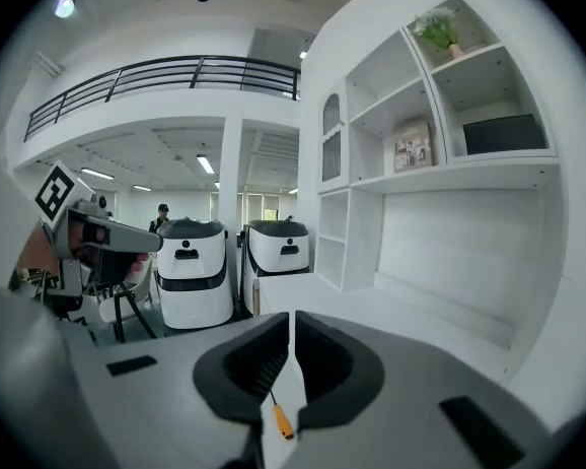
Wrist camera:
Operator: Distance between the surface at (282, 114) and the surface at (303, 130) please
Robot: About 40.8 centimetres apart.
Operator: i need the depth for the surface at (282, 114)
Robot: Roughly 172.2 centimetres from the viewpoint.
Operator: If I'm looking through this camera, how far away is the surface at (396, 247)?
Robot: Roughly 65.9 centimetres.
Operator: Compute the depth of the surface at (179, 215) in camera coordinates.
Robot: That's 496.7 centimetres.
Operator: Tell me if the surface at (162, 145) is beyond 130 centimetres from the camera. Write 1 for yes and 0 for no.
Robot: 1
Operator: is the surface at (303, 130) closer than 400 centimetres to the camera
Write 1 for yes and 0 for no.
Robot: 1
